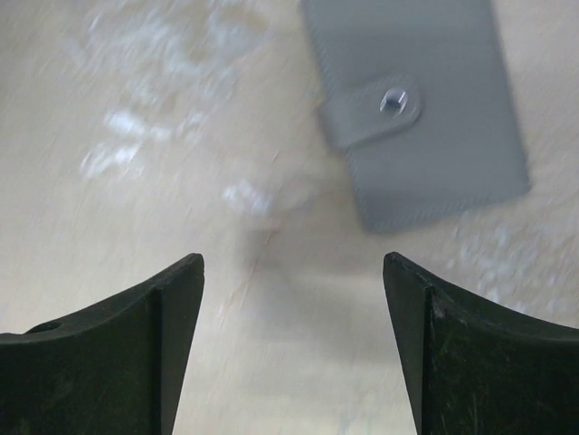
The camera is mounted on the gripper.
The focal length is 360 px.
<question>Roughly how far is the table near (117, 217) from the wallet near (433, 136) in the actual scene in mm?</question>
<answer>162 millimetres</answer>
<question>Roughly how far is point (321, 139) from point (150, 285) in the actual scene in mm?</question>
<answer>102 millimetres</answer>
<question>Roughly how far is point (12, 248) from point (308, 203) in the actual scene in mm?</question>
<answer>162 millimetres</answer>
<question>Roughly how far is point (331, 26) from point (490, 149) in the actual scene in mm?</question>
<answer>93 millimetres</answer>
<question>From this vantage point, how far off is the wallet near (433, 136) in mm?</question>
<answer>165 millimetres</answer>
<question>what is distance of the table near (117, 217) to the camera
Report lengths in mm.</question>
<answer>182 millimetres</answer>
